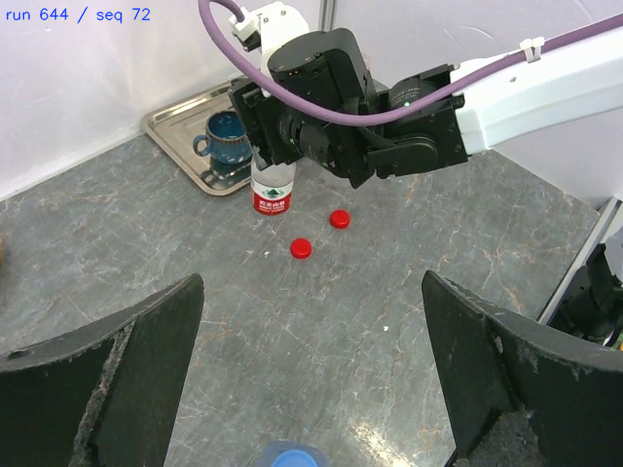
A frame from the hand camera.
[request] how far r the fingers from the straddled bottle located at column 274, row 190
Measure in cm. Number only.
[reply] 40.6
